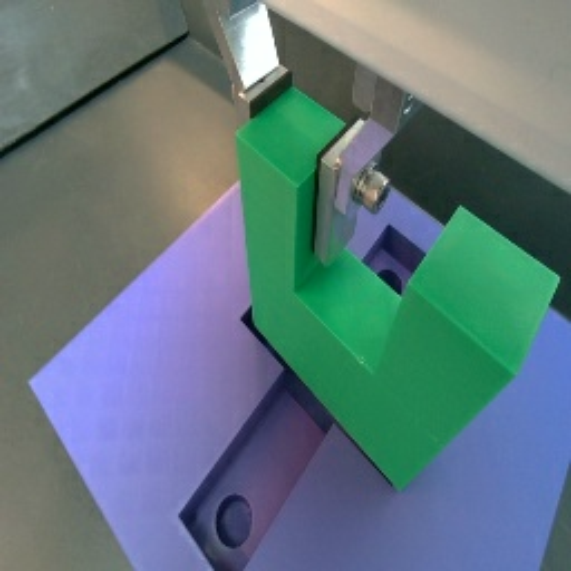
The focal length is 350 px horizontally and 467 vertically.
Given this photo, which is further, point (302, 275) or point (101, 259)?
point (101, 259)

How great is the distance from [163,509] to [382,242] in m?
0.183

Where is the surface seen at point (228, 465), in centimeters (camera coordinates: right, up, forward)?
(-2.7, -7.3, 18.7)

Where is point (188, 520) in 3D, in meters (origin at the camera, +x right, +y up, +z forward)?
(-0.045, -0.088, 0.171)

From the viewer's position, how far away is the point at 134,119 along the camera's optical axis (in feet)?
1.194

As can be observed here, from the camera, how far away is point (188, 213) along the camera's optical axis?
309mm

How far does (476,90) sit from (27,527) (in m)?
0.266

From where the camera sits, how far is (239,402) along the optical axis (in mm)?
182

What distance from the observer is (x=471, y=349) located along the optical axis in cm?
9.4

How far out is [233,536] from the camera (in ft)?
0.588

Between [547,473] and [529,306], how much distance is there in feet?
0.385

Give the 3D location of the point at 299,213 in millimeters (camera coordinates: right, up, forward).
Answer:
(7, 19, 125)

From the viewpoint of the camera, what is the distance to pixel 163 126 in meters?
0.360

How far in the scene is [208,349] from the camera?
0.641 ft

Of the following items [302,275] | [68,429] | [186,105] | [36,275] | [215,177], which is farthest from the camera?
[186,105]

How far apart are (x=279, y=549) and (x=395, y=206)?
179 millimetres

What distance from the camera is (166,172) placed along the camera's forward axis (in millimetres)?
330

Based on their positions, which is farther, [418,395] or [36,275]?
[36,275]

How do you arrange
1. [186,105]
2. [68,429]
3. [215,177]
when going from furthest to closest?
[186,105]
[215,177]
[68,429]

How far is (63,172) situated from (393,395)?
0.336 metres

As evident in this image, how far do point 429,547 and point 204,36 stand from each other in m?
0.438

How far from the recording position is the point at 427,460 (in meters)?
0.137

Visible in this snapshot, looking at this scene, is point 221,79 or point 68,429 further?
point 221,79
